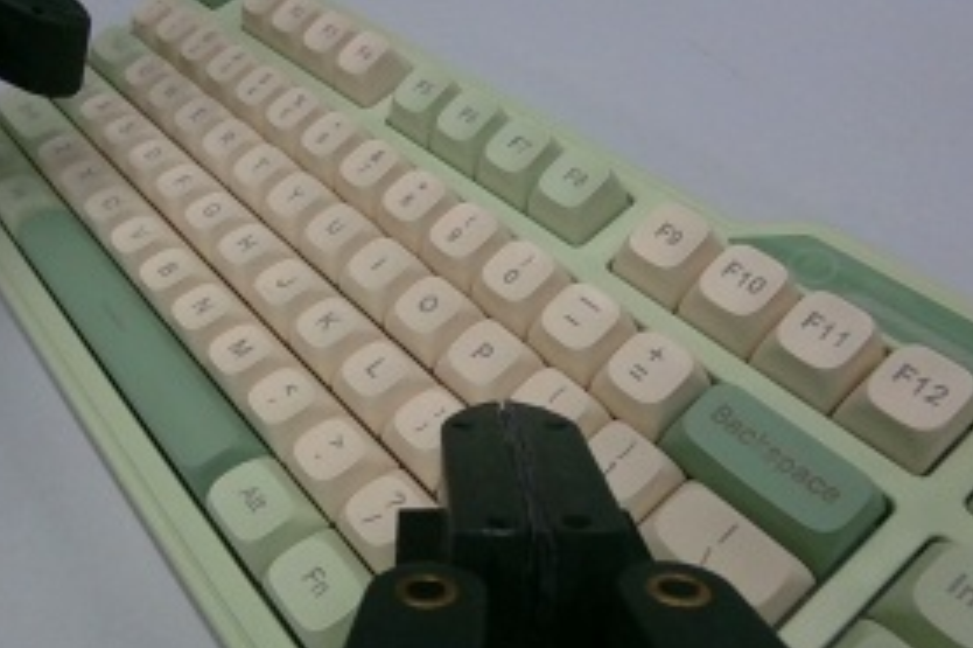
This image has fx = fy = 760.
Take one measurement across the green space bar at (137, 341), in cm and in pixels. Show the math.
Actual size ≈ 1.7 cm
Edge pixels: (105, 366), (161, 325)
Size in pixels = sqrt((161 - 105)^2 + (366 - 325)^2) = 69 px
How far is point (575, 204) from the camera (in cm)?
17.3
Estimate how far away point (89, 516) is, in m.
0.19
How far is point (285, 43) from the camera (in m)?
0.24
